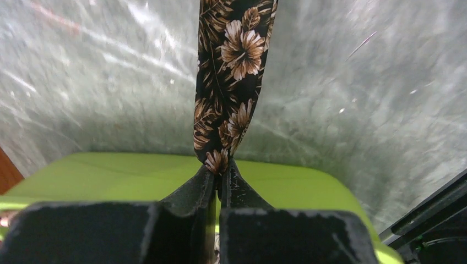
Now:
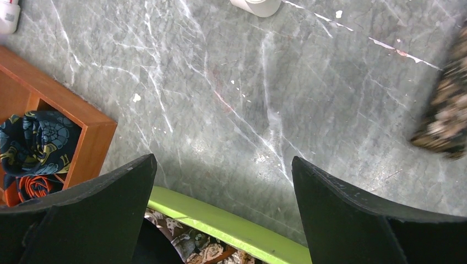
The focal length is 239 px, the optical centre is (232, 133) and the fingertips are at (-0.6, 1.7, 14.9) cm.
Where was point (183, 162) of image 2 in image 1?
[81, 122]
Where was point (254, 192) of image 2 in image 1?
[181, 129]
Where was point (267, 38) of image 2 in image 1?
out of view
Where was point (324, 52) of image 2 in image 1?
out of view
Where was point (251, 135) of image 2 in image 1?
[133, 58]
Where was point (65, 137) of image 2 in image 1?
out of view
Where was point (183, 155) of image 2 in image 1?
[73, 115]
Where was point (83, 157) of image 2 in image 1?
out of view
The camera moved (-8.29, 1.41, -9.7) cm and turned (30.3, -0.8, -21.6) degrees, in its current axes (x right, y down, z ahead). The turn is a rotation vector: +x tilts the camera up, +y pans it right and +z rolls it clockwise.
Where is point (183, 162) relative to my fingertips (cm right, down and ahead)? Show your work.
In image 1: (81, 122)
Lens distortion: small
Corrected for the turn = (81, 122) rotated by (-30.3, 0.8, 21.6) degrees = (68, 193)
Shift in x = 68 - 183 = -115 px
Pixels from centre = 68 - 232 = -164 px
Depth = (focal length * move right - pixels from centre * move ahead) / shift = (239 * (-8.29) - (-164) * (-9.7)) / (-115) = (-1981.31 - 1590.8) / (-115) = -3572.11 / (-115) = 31.1 cm
Right of the camera = (x - centre x) * depth / focal length = (183 - 232) * 31.1 / 239 = -6.4 cm
Down from the camera = (y - centre y) * depth / focal length = (162 - 133) * 31.1 / 239 = 3.8 cm
Offset = (right, down, depth) - fingertips = (-6.4, 3.8, 31.1) - (-0.6, 1.7, 14.9) = (-5.8, 2.1, 16.2) cm
Is that point where the fingertips would close? no
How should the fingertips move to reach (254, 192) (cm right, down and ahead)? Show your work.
In image 1: (181, 129)
Lens distortion: small
Corrected for the turn = (181, 129) rotated by (-30.3, 0.8, 21.6) degrees = (158, 242)
Shift in x = 158 - 254 = -96 px
Pixels from centre = 158 - 232 = -74 px
Depth = (focal length * move right - pixels from centre * move ahead) / shift = (239 * (-8.29) - (-74) * (-9.7)) / (-96) = (-1981.31 - 717.8) / (-96) = -2699.11 / (-96) = 28.1 cm
Right of the camera = (x - centre x) * depth / focal length = (254 - 232) * 28.1 / 239 = 2.6 cm
Down from the camera = (y - centre y) * depth / focal length = (192 - 133) * 28.1 / 239 = 6.9 cm
Offset = (right, down, depth) - fingertips = (2.6, 6.9, 28.1) - (-0.6, 1.7, 14.9) = (3.2, 5.2, 13.2) cm
Is that point where the fingertips would close? no
